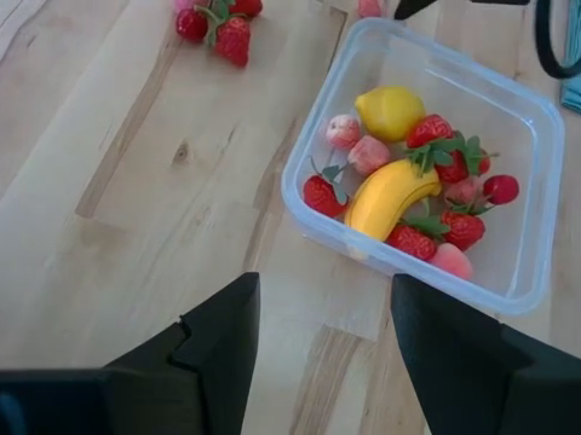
Swiping the yellow toy banana away from the gripper: right or left, from the camera's view?

right

To tow the yellow toy banana further from the centre of the photo, which side of it should the rope be tied to, right or left?

right

